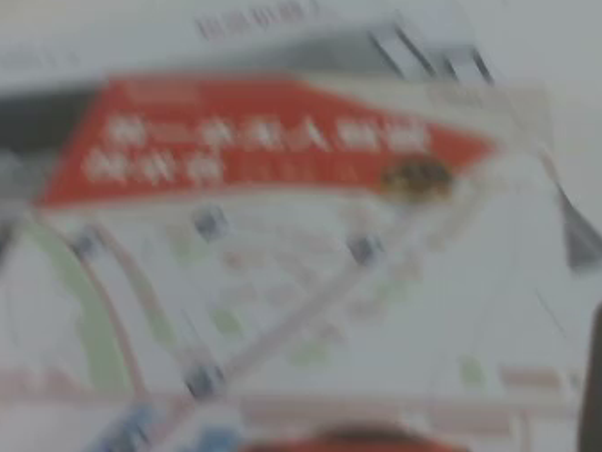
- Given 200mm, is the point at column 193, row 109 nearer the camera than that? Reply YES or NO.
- NO
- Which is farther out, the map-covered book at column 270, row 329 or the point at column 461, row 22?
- The more distant is the point at column 461, row 22.
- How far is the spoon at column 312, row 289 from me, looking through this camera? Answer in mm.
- I can't spot any spoon.
